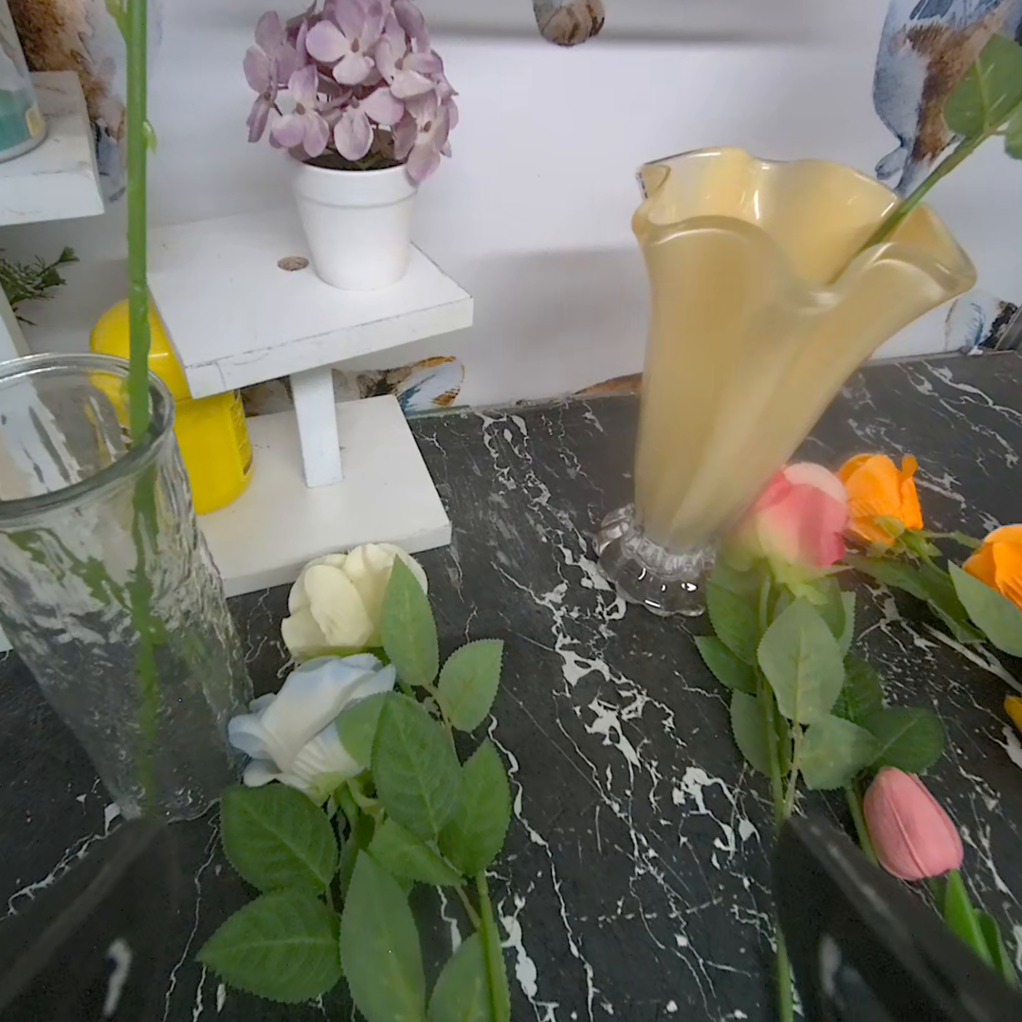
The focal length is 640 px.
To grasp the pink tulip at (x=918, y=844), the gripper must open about 3.4 centimetres.
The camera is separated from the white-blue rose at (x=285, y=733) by 28.4 centimetres.
